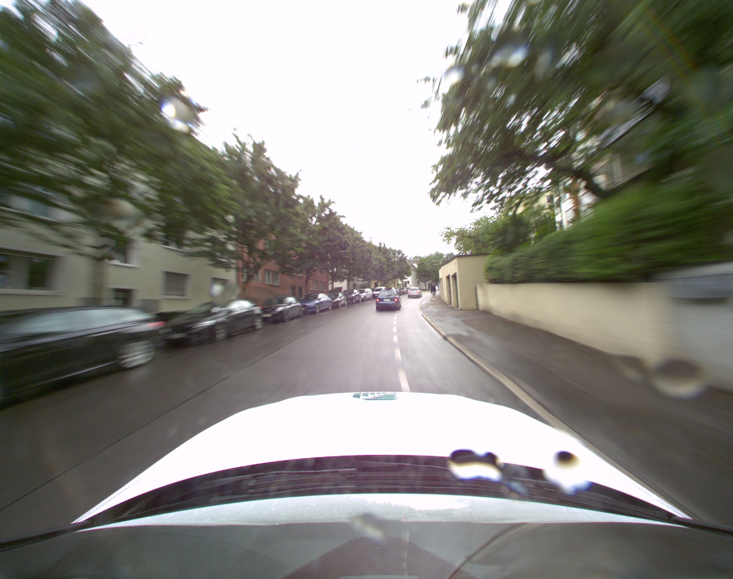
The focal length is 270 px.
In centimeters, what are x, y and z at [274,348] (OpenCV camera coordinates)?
(-261, 161, 738)

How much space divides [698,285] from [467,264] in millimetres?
13055

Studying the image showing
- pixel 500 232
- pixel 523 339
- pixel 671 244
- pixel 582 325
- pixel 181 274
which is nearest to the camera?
pixel 671 244

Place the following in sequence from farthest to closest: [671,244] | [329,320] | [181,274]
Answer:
[181,274] → [329,320] → [671,244]

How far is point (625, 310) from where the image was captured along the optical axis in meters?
4.79

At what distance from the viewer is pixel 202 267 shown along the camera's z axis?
17925mm

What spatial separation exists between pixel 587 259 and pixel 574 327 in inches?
76.5

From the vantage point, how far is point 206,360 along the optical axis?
20.7 feet

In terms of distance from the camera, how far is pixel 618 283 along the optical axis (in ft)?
15.9

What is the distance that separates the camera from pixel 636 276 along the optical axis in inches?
183

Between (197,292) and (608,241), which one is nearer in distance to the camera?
(608,241)

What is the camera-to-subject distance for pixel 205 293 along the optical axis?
59.2ft

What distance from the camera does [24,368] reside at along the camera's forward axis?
420 centimetres

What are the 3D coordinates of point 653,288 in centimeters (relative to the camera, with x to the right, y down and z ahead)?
(437, 1, 425)

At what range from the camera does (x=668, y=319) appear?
4.08 m

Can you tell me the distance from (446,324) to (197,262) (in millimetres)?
15971

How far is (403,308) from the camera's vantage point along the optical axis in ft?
66.1

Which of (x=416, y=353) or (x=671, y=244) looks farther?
(x=416, y=353)

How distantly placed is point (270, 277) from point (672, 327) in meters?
26.5

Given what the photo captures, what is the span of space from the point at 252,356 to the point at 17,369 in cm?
347

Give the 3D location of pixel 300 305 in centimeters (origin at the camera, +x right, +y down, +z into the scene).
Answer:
(-450, 112, 1726)

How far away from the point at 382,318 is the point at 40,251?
13.7 meters

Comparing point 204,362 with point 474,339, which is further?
point 474,339
